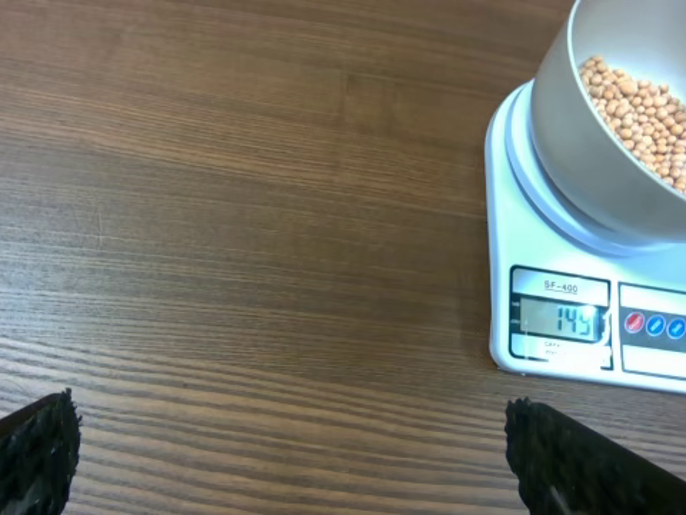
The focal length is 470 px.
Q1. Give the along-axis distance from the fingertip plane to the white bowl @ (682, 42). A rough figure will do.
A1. 258 mm from the fingertips.

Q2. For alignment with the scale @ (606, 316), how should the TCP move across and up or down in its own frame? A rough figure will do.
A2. In the end effector's frame, pointing the fingers straight at the scale @ (606, 316) calls for a shift of 184 mm right and 83 mm down.

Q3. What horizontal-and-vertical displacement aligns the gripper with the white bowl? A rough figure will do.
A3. Move 245 mm right and 67 mm up to align with the white bowl.

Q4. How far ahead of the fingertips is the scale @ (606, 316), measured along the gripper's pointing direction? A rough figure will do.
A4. Close to 165 mm.

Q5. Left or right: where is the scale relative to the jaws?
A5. Right, no doubt.

